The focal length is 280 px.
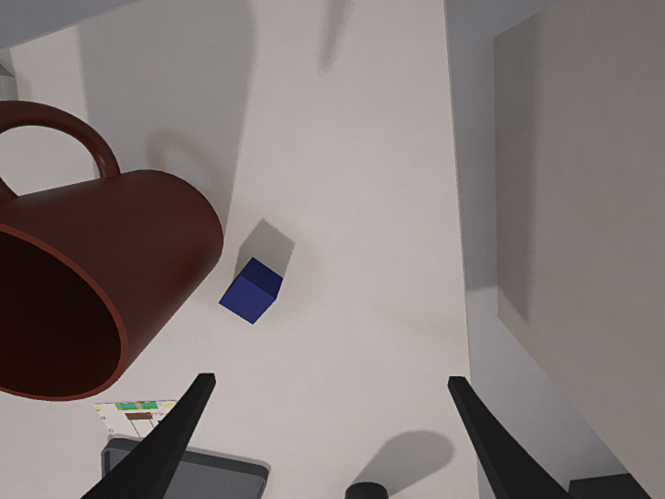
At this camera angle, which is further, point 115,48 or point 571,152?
point 571,152

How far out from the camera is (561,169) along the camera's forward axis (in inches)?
21.98

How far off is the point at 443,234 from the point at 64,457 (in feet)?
1.567

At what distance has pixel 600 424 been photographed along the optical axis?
61.1 centimetres

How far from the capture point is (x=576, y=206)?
0.540m

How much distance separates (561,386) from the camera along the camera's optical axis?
0.725 m

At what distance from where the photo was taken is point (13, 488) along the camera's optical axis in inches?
13.54

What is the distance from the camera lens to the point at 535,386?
115.8 cm

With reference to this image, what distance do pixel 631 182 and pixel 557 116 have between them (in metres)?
0.193

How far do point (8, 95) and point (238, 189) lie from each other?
13.8 centimetres

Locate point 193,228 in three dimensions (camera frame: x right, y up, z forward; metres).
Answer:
(-0.083, 0.012, 0.165)

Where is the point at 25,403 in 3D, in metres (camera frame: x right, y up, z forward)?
(-0.312, -0.156, 0.280)

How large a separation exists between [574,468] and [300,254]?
2.034 meters

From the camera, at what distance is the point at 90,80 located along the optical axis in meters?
0.164

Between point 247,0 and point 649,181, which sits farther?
point 649,181

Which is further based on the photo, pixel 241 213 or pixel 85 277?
pixel 241 213

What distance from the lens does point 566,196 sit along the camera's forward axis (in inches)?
22.04

